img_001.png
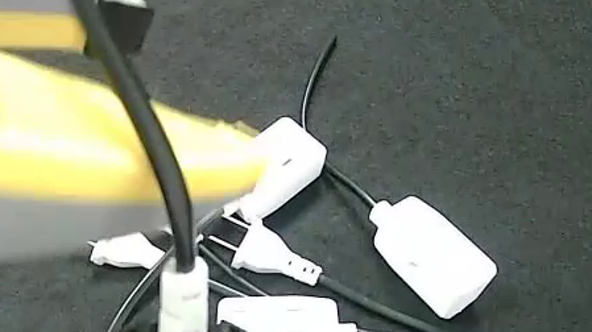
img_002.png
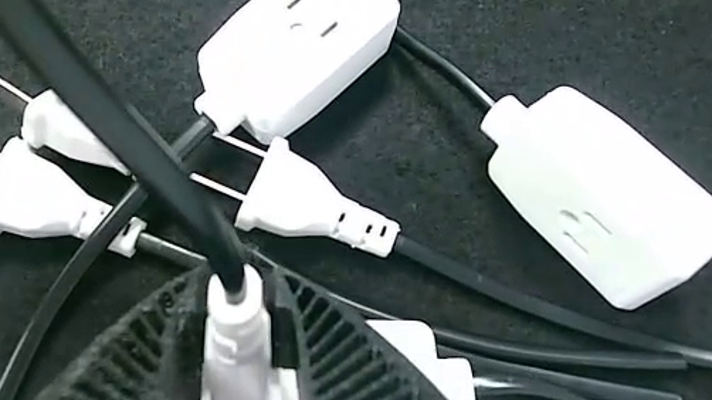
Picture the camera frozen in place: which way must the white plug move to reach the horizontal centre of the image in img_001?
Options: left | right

left

